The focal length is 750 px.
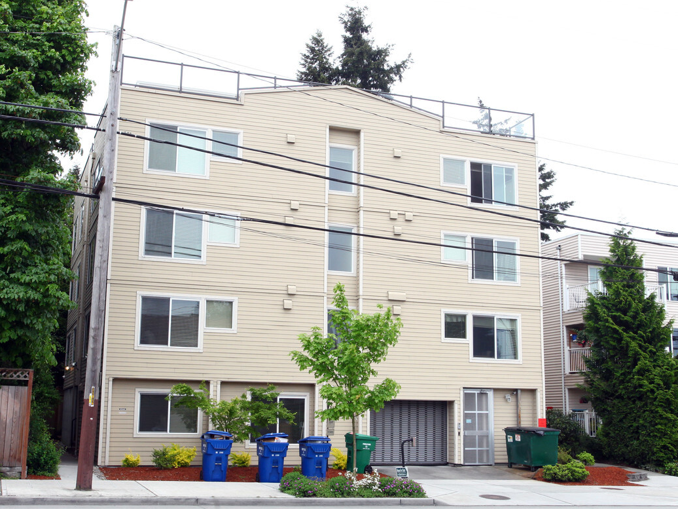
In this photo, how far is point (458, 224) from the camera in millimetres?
24903

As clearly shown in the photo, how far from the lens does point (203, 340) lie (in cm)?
2153

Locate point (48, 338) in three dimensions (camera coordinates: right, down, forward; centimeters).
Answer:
(-693, 200, 1779)

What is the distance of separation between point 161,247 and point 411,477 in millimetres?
9654

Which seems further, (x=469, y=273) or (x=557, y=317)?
(x=557, y=317)

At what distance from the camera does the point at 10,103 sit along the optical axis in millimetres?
15876

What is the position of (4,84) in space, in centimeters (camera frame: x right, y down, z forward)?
(-754, -383, 1683)

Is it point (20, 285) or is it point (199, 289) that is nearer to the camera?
point (20, 285)

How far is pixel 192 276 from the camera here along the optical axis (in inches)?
857

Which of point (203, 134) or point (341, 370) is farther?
point (203, 134)

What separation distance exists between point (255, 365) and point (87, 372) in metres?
7.18

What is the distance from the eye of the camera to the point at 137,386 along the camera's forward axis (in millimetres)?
20905

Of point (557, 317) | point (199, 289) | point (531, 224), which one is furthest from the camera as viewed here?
point (557, 317)

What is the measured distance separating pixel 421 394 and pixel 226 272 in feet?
23.4

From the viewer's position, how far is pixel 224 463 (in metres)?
18.3

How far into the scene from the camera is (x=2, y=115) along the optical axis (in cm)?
1556

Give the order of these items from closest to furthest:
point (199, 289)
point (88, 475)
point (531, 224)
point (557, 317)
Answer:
point (88, 475), point (199, 289), point (531, 224), point (557, 317)

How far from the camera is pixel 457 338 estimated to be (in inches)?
954

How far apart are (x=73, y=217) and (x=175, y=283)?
42.7 feet

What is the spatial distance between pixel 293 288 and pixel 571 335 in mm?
15281

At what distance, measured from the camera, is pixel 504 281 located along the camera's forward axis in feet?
82.7

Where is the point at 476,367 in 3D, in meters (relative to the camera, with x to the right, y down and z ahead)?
(4.43, 3.62, 24.24)

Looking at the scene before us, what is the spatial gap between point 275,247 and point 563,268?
15.2 meters
